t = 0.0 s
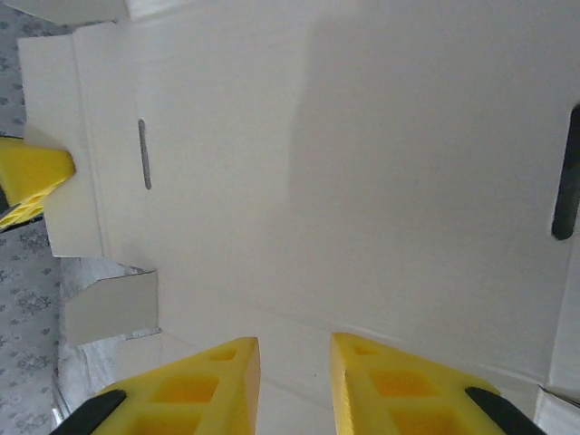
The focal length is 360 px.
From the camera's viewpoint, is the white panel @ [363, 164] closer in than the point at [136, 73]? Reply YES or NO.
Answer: YES.
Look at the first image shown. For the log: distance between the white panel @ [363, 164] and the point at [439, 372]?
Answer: It's about 8.0 cm.
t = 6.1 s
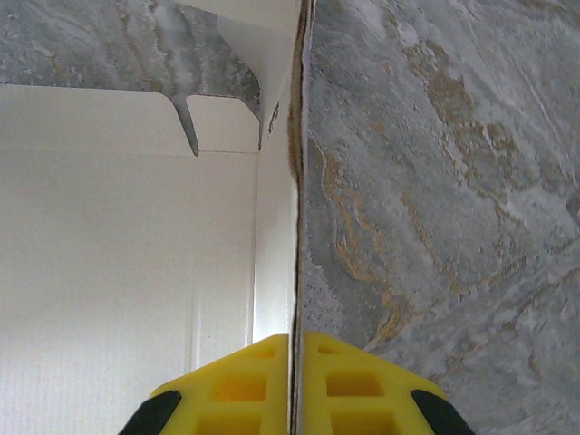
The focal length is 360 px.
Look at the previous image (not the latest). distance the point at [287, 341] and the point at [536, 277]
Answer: Estimated: 10.6 cm.
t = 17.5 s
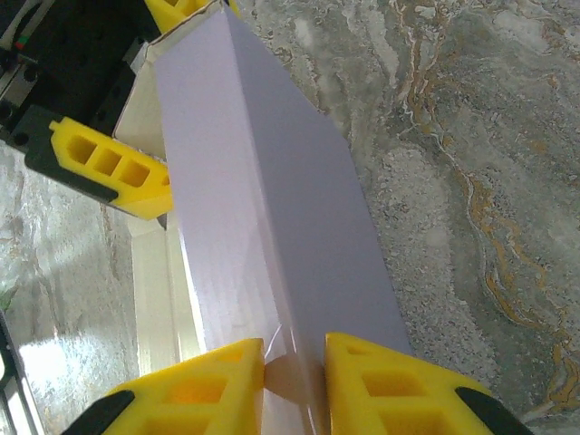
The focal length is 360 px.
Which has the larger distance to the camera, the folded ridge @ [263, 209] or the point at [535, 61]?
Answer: It's the point at [535, 61].
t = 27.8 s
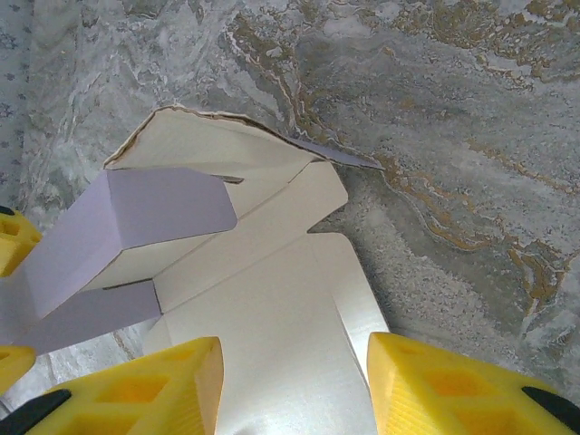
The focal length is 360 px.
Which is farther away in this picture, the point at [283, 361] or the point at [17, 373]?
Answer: The point at [283, 361] is the more distant one.
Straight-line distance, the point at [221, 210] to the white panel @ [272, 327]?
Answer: Estimated: 12.9 cm.
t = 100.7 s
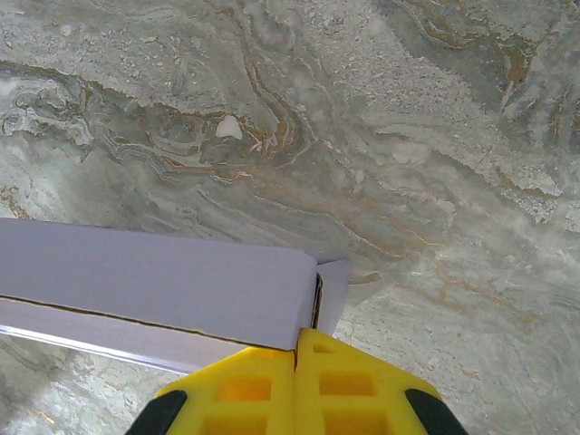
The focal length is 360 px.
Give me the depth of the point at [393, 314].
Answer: It's about 24.0 cm away.
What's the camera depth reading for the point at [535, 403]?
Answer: Looks like 21.9 cm.
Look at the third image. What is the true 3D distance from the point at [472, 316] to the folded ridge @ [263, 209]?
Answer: Looks like 15.1 cm.
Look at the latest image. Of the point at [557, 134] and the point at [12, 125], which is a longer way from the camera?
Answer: The point at [12, 125] is the more distant one.
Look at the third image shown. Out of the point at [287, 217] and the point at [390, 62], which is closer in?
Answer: Looks like the point at [287, 217].
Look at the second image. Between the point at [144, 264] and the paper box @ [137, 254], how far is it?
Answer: I'd say 0.7 cm.
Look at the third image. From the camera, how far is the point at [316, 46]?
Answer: Roughly 28.4 cm.
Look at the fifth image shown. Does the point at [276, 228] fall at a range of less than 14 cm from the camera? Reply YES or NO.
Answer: NO.
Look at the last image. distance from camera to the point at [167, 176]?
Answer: Estimated at 28.0 cm.
